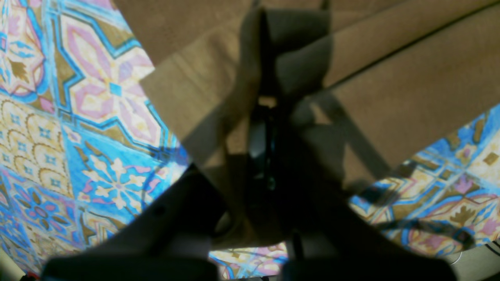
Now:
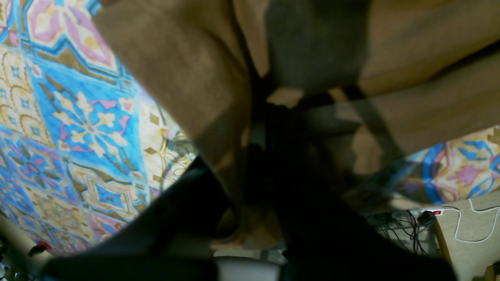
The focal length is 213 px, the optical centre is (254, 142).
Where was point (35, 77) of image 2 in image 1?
[71, 142]
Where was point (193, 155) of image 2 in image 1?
hidden
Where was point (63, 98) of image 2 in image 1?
[97, 161]
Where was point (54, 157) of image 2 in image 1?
[69, 205]
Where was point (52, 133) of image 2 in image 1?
[75, 186]
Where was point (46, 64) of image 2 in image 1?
[88, 134]
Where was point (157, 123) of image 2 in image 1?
hidden
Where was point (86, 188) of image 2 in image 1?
[95, 233]
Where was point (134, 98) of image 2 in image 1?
[168, 168]
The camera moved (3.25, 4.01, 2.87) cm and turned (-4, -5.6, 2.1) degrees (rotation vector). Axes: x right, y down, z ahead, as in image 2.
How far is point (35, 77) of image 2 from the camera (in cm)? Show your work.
In image 1: (71, 142)
Lens distortion: small
With the camera's turn undone = (71, 142) rotated by (4, 5.6, -2.1) degrees = (104, 134)
Disparity in x = 104 - 35 = 69 px
Pixels from centre = 104 - 254 = -150 px
Depth = (focal length · move right - pixels from centre · move ahead) / disparity = (213 · 3.25 - (-150) · 2.87) / 69 = (692.25 - (-430.5)) / 69 = 1122.75 / 69 = 16.3 cm
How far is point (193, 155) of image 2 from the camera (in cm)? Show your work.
In image 1: hidden, so can't triangulate
Depth by eye ≈ 16.2 cm
